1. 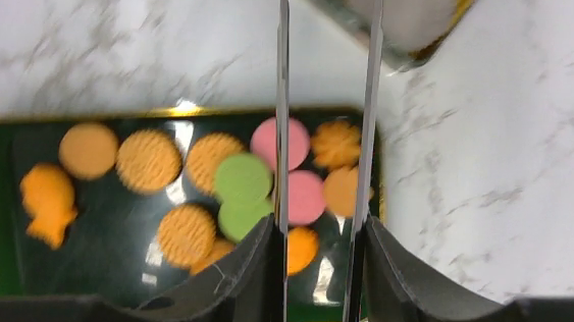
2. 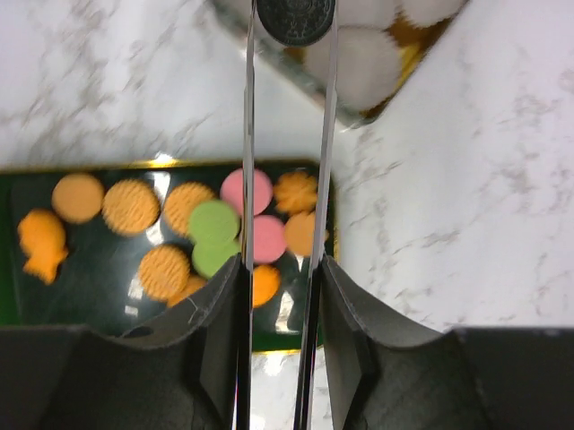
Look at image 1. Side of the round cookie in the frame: left.
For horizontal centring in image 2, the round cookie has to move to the right.
